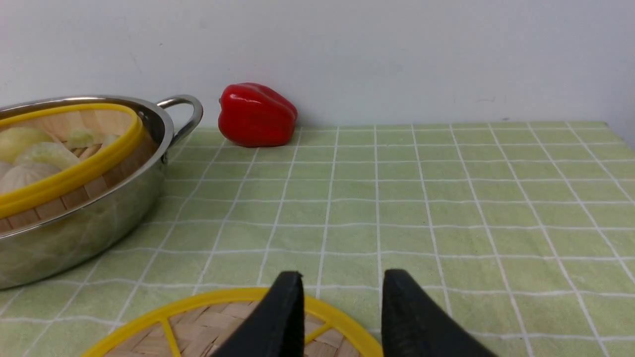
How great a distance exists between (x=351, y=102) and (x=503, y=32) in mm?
194

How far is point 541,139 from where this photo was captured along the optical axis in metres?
0.53

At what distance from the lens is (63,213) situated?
32.8 centimetres

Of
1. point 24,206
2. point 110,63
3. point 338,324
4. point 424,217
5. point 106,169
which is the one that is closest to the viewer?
point 338,324

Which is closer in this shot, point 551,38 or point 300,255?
point 300,255

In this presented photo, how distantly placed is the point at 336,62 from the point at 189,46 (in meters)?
0.18

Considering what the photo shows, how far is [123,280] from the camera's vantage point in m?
0.37

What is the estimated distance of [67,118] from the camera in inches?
19.76

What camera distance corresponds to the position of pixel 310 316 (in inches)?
12.01

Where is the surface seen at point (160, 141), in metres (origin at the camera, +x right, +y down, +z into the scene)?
(-0.163, -0.045, 0.445)

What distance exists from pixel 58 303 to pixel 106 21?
35.0cm

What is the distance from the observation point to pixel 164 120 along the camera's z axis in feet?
1.47

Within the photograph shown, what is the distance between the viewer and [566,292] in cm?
32.8

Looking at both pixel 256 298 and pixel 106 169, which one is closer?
pixel 256 298

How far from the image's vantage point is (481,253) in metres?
0.37

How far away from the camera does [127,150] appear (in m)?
0.39

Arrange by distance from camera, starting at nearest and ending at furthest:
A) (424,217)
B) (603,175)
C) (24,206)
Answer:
(24,206)
(424,217)
(603,175)

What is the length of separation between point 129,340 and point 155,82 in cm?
38.3

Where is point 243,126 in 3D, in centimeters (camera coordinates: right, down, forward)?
(-9.9, -7.1, 53.3)

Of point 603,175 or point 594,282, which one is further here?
point 603,175

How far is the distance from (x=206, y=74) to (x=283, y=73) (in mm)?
99

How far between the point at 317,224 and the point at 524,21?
331mm

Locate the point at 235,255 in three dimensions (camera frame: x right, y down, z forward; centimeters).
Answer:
(-7.8, 5.9, 38.7)
